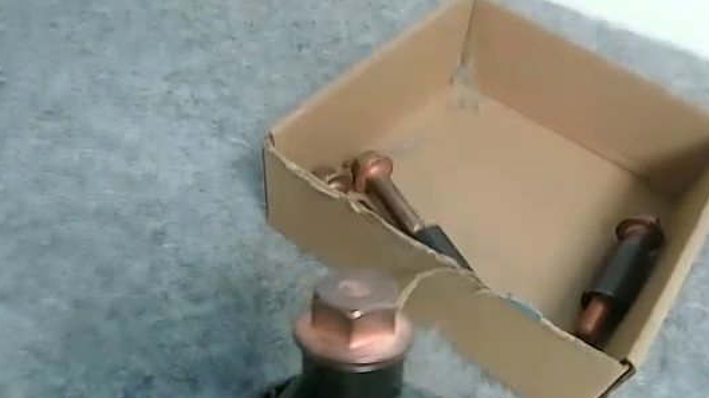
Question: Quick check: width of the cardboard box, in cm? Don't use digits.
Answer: Fifteen centimetres

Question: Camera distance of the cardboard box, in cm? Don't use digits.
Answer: Thirty-two centimetres

